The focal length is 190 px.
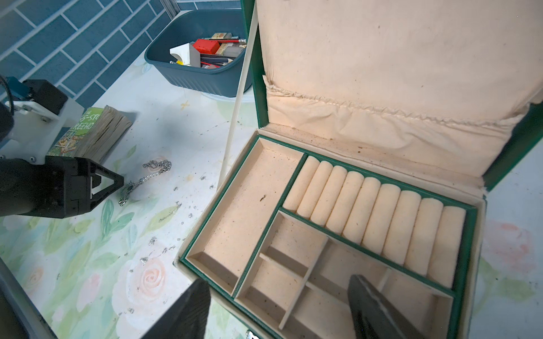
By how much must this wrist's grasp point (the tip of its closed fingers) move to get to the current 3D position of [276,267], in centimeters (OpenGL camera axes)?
(0.2, -3.1, -8.5)

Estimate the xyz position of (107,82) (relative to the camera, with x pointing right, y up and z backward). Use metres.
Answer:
(-0.485, 0.252, -0.552)

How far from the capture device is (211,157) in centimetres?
31.6

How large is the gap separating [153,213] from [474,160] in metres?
0.384

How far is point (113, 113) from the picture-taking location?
0.374 m

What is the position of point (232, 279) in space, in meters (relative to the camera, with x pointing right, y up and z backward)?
(-0.041, -0.094, -0.185)

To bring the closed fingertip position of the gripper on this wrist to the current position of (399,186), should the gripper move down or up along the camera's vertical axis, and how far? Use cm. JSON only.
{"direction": "up", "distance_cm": 4.1}

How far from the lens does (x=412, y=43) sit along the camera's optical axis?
0.487 ft

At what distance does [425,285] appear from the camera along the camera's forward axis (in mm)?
143

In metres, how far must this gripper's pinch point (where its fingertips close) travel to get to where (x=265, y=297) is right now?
0.092

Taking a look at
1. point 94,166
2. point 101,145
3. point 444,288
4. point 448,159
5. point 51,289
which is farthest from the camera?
point 101,145

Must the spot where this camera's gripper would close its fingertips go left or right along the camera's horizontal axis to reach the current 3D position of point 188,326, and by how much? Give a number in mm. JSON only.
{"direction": "left", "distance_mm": 36}

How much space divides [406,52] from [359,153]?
87mm

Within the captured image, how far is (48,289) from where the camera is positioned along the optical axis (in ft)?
0.914

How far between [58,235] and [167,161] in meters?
0.211

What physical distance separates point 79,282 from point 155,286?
0.130 m

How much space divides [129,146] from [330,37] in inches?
15.73

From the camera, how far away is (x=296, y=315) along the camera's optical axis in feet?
0.521

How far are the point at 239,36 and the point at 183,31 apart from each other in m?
0.137

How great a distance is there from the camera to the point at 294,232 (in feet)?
0.625

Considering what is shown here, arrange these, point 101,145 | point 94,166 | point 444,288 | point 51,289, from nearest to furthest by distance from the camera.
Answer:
point 444,288
point 94,166
point 51,289
point 101,145

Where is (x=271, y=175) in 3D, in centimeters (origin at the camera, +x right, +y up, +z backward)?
(-0.3, 0.0, -22.4)

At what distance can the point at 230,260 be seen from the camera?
0.193m

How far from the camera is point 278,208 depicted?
18.7cm

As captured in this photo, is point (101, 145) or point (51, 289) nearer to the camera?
point (51, 289)

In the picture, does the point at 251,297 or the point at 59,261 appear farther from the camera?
the point at 59,261

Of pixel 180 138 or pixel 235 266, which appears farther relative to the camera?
pixel 180 138
